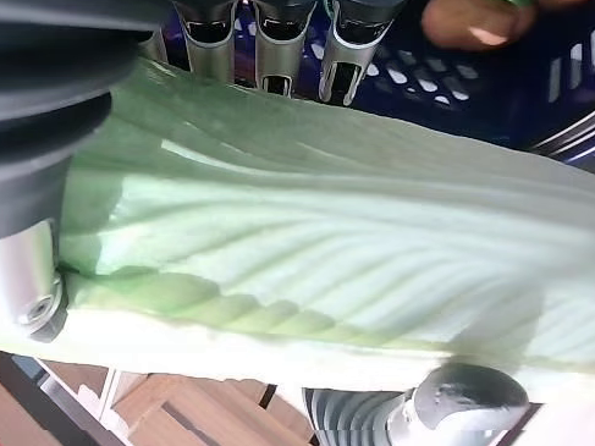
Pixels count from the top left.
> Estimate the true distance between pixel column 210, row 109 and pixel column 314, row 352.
3.0 in.
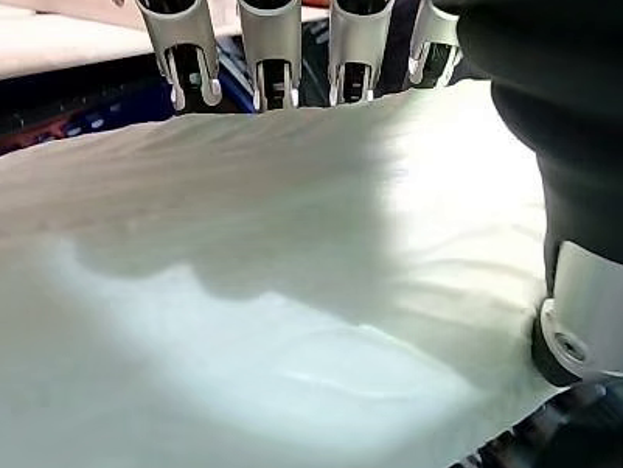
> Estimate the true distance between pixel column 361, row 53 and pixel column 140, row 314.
3.8 in.
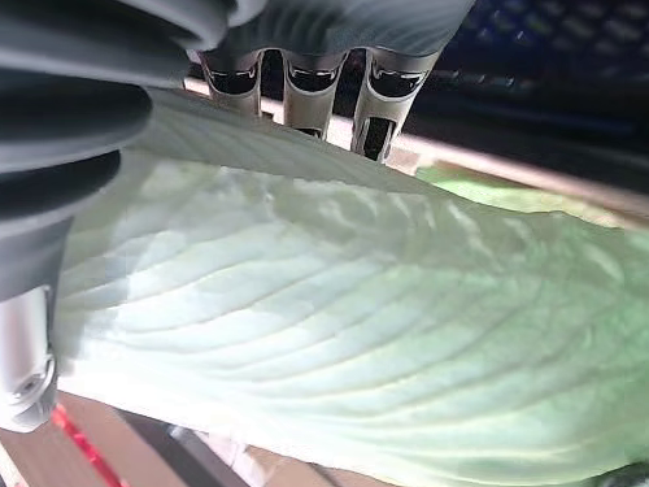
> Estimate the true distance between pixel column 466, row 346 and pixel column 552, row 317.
0.9 in.
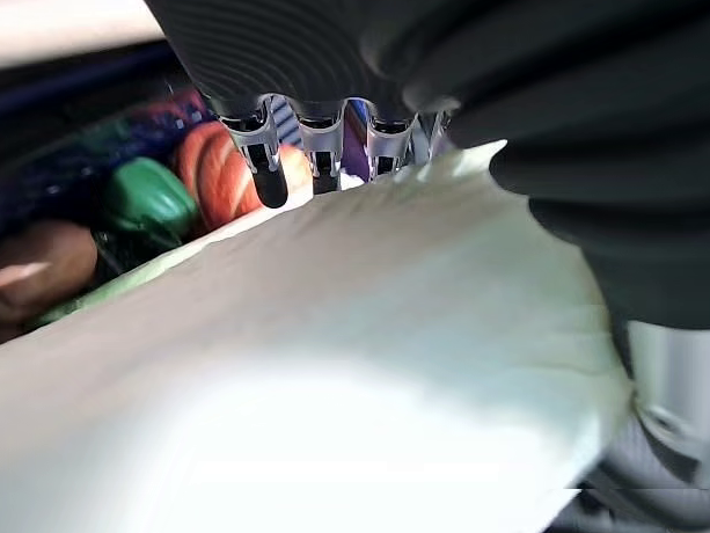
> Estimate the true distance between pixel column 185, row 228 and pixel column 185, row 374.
12.7 in.
